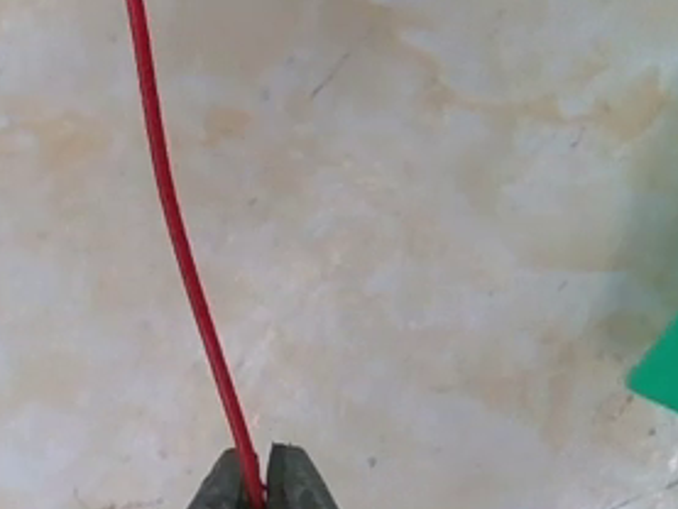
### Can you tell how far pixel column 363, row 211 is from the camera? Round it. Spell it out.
thirty centimetres

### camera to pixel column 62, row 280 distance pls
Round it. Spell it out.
thirty-one centimetres

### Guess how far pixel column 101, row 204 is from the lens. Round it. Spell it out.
thirty-one centimetres

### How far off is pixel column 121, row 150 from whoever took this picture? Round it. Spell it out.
thirty-one centimetres

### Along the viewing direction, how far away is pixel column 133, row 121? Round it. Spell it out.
thirty-one centimetres

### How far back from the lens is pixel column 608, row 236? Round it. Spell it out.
twenty-nine centimetres

